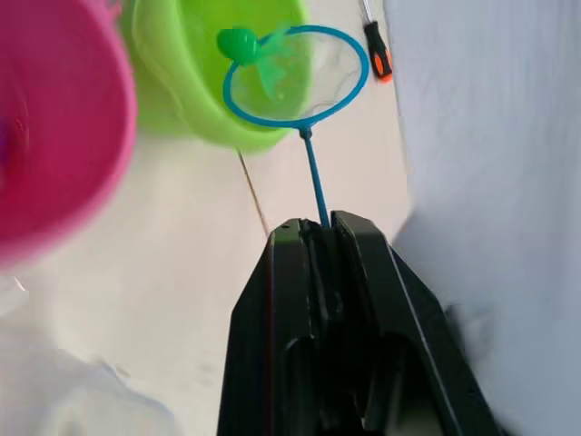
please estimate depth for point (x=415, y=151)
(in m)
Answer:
0.643 m
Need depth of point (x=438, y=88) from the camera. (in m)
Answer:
0.564 m
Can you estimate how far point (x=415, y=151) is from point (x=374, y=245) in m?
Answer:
0.623 m
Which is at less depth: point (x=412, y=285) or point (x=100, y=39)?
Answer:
point (x=412, y=285)
